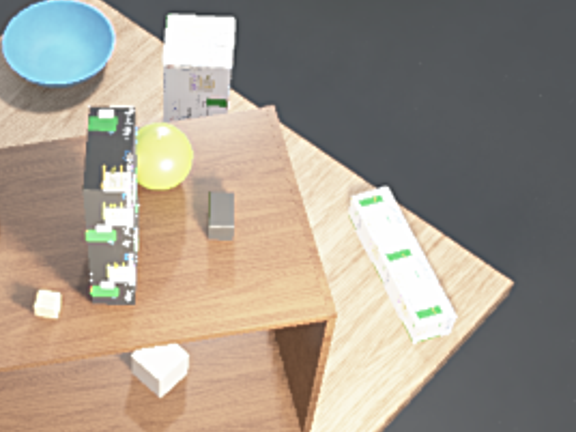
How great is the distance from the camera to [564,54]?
2580mm

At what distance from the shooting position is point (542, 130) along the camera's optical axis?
97.32 inches

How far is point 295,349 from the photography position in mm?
1347

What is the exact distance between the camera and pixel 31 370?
1.397 m

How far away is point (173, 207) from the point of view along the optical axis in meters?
1.225

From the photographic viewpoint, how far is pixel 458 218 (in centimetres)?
234.5

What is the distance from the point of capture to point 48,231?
119.8 centimetres

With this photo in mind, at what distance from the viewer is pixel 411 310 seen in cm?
144.7

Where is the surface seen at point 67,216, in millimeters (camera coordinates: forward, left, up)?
(1209, 209, 0)

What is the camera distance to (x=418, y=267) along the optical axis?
58.23 inches

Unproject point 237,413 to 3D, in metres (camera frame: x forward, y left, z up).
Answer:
(1.392, 0.055, -0.213)

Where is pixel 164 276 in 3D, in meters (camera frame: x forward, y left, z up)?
(1.181, 0.113, -0.056)
